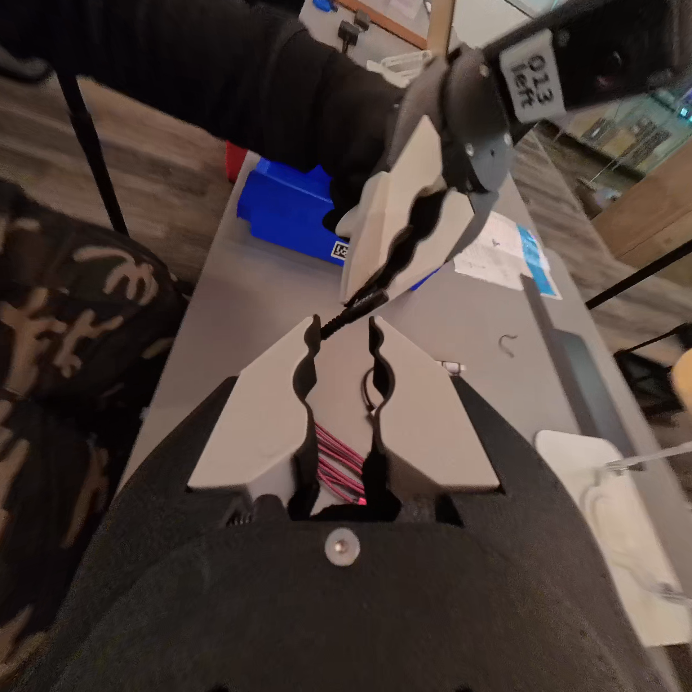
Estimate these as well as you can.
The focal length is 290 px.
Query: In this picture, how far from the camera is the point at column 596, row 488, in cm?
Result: 39.2
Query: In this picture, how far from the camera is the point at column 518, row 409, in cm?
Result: 42.8
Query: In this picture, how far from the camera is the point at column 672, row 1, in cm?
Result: 10.2
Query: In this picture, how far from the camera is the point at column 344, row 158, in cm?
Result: 21.9
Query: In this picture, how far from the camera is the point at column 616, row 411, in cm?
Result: 50.6
